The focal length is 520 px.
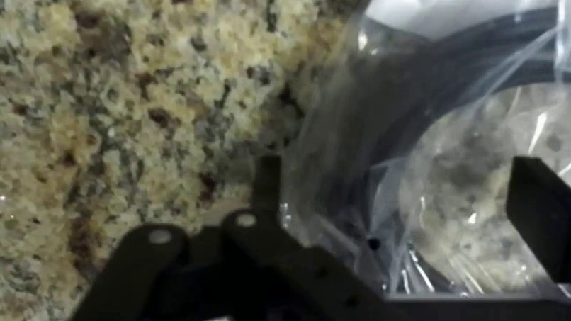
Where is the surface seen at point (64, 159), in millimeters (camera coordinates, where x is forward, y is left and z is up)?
(180, 75, 0)

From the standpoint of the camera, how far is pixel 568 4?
0.145 m

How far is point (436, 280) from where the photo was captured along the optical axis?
0.620 feet

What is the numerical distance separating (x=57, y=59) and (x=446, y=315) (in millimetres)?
138

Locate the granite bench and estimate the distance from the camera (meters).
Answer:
[61,91], 0.170 meters

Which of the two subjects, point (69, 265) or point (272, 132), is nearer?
point (272, 132)

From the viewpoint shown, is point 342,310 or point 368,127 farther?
point 368,127

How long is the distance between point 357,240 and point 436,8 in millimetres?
80

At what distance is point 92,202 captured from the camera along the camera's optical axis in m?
0.186

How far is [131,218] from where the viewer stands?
188 millimetres

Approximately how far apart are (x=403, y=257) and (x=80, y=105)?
12.1 cm

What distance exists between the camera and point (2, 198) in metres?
0.187

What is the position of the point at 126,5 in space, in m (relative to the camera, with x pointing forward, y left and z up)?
(0.157, 0.048, 0.047)

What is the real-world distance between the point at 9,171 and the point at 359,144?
120 millimetres

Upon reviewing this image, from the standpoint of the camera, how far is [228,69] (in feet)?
0.538

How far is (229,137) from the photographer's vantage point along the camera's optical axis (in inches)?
6.83

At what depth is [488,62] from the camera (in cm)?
14.8
